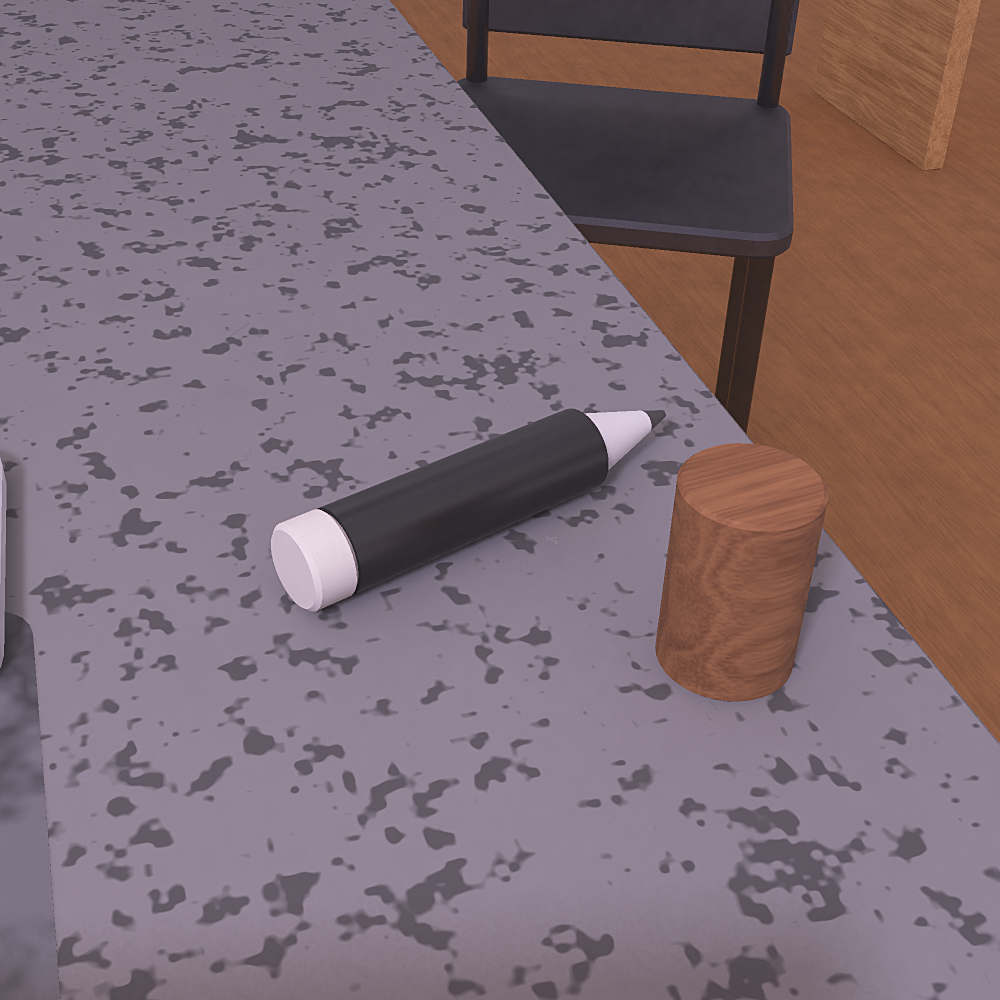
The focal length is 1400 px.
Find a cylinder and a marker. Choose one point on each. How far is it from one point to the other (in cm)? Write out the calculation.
Cylinder: pixel (738, 570), depth ~ 23.8 cm
Marker: pixel (449, 503), depth ~ 27.8 cm
Difference in the image plane ~ 5.2 cm
Depth difference = 27.8 - 23.8 = 4.0 cm
Straight-line distance = sqrt(difference in the image plane**2 + depth difference**2) = sqrt(5.2**2 + 4.0**2) = 6.6 cm
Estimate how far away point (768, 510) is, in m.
0.236
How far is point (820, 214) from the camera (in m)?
2.642
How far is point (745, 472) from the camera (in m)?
0.245
